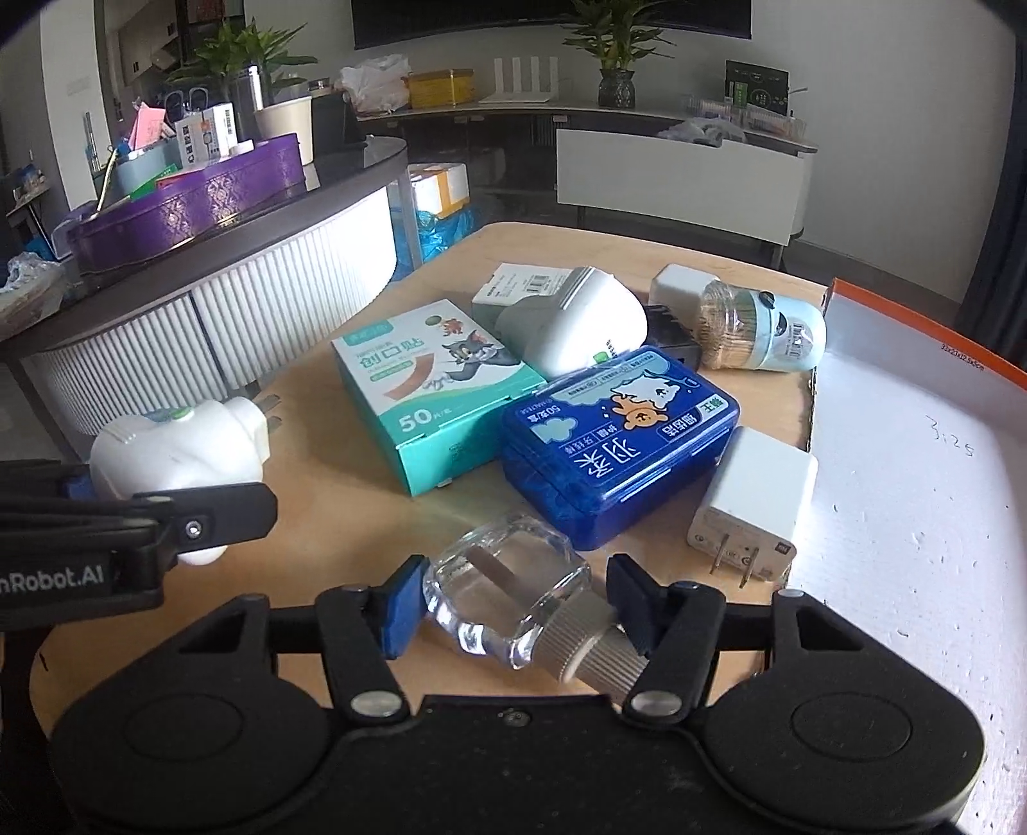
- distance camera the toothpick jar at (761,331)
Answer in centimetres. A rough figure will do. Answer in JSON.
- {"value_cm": 21}
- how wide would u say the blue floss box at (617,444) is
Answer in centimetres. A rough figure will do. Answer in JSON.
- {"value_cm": 6}
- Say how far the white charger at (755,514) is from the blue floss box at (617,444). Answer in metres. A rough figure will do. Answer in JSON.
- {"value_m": 0.05}
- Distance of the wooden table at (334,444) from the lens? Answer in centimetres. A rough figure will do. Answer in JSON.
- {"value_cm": 22}
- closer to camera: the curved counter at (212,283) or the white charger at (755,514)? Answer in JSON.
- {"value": "white charger"}
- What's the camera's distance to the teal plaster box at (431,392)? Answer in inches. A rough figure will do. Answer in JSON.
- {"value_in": 7}
